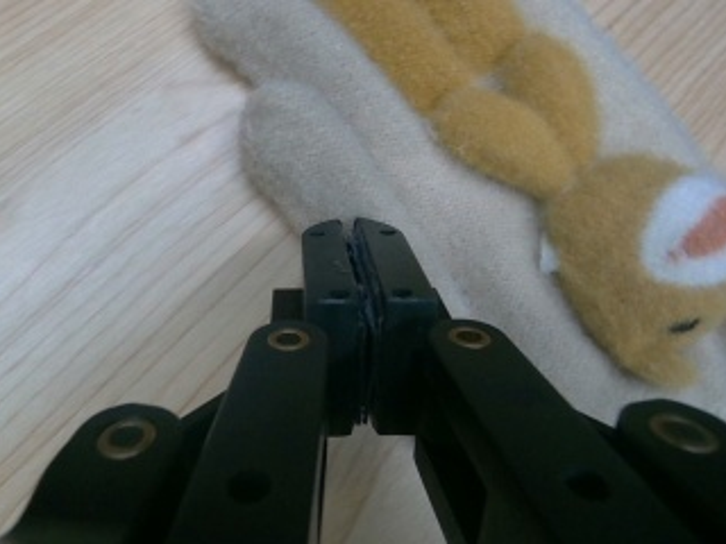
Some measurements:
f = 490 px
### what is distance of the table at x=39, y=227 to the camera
About 10.4 centimeters from the camera.

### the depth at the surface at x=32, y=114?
About 10.7 centimeters from the camera.

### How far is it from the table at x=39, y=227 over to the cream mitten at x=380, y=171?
It comes to 7.8 centimeters.

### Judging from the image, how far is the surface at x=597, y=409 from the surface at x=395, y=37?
About 9.7 centimeters apart.

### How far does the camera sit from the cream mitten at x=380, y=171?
Close to 11.5 centimeters.

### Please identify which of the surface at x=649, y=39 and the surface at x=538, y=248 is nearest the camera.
the surface at x=538, y=248

